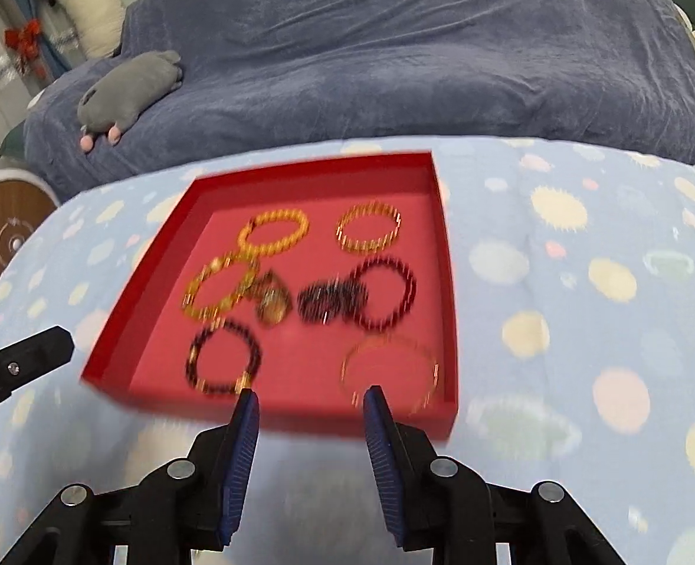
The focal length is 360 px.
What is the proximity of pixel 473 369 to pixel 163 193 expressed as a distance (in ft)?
1.476

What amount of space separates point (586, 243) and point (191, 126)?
93.5 cm

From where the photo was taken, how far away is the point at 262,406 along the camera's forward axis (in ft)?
0.553

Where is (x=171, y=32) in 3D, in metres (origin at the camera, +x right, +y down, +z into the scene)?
(-0.670, -1.039, 1.106)

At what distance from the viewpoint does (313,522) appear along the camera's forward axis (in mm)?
165

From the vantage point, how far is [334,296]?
26.8 centimetres

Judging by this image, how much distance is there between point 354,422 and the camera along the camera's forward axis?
170 mm

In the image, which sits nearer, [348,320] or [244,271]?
[348,320]

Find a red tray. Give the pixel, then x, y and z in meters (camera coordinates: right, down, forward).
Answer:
(131, 319), at (-0.170, 0.027, 0.252)

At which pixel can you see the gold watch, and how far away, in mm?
(271, 300), 275 mm

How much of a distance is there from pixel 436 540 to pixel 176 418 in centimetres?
21.1

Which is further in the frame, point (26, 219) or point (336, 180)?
point (26, 219)

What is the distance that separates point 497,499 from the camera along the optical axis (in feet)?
0.232

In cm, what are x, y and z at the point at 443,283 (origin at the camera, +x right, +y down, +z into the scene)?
(6.7, 0.0, 25.1)

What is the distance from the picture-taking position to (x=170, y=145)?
2.871ft

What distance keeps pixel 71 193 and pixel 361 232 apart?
1.188m

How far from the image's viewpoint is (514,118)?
28.59 inches

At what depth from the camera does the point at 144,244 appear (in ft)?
1.234

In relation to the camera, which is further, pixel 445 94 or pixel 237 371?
pixel 445 94

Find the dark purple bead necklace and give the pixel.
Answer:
[328, 296]
